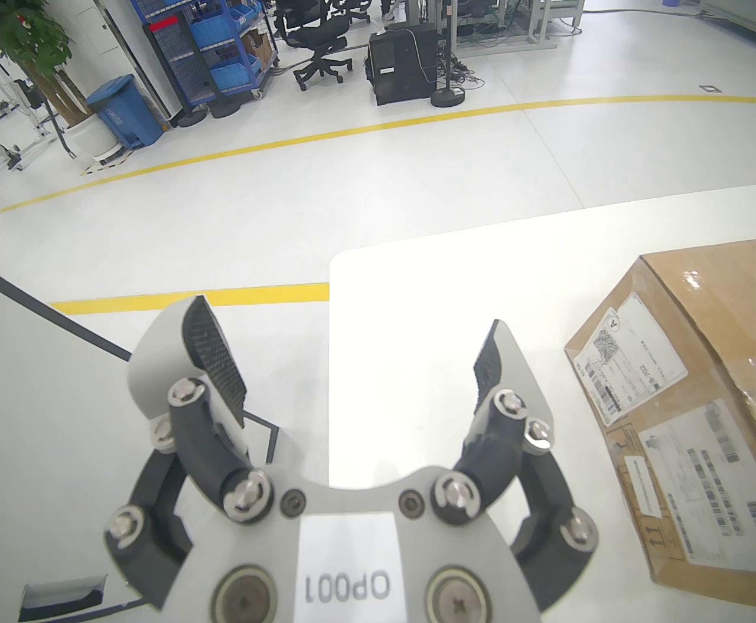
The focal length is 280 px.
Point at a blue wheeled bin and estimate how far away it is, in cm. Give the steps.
Pixel: (124, 112)
Opposite edges: (107, 126), (147, 103)
Apparent size = sqrt((147 - 107)^2 + (126 - 103)^2) = 46 px
Actual size: about 41.5 cm
Distance from the camera = focal length * actual size / apparent size = 280 * 41.5 / 46 = 252.6 cm
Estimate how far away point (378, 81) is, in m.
2.080
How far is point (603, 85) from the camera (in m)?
1.845
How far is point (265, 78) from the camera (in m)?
3.107
